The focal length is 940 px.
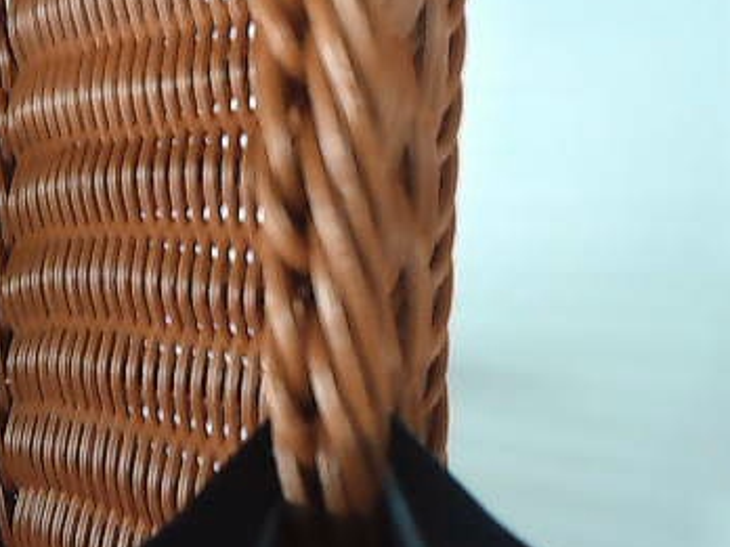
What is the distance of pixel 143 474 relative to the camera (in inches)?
8.41

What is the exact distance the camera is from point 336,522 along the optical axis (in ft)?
0.353

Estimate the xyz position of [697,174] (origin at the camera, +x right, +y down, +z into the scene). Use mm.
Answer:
(115, -34, 333)

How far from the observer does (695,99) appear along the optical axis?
342 millimetres

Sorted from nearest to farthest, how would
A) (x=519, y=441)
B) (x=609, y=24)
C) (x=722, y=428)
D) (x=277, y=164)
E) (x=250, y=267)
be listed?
(x=277, y=164) → (x=250, y=267) → (x=722, y=428) → (x=519, y=441) → (x=609, y=24)

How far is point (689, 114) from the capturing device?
34.2 cm

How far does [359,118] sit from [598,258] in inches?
9.91

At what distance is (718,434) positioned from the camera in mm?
304

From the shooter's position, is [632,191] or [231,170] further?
[632,191]

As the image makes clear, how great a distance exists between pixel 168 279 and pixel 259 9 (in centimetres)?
11.0

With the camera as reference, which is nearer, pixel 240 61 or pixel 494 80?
pixel 240 61

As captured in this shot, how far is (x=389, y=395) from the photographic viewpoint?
0.111 metres

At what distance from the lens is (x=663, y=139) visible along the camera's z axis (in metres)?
0.344

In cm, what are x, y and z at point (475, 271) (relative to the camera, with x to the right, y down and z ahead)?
(4.3, -0.1, 36.7)

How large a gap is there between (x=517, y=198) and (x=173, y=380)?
7.71 inches

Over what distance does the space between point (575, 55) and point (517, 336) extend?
115 mm

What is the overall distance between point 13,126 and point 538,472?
0.204 metres

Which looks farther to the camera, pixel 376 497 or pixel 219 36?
pixel 219 36

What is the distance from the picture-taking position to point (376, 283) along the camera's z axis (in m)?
0.108

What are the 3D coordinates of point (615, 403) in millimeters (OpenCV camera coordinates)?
(84, 44, 324)

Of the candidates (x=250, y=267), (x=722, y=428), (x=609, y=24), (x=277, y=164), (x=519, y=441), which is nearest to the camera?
(x=277, y=164)

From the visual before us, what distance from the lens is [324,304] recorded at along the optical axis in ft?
0.350
